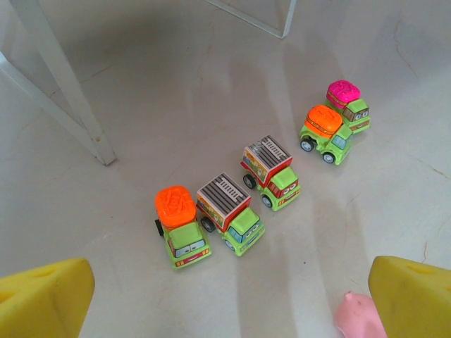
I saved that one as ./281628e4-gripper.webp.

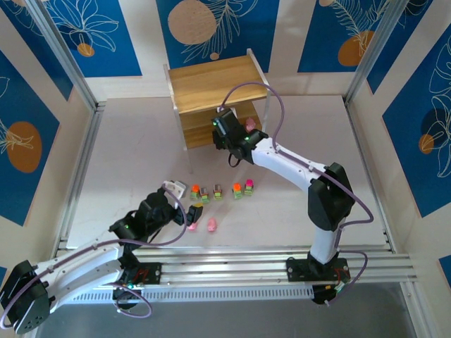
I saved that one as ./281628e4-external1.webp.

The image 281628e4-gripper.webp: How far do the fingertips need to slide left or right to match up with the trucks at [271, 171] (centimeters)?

3.1cm right

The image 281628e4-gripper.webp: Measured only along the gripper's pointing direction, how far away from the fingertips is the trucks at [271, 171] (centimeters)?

roughly 11.7cm

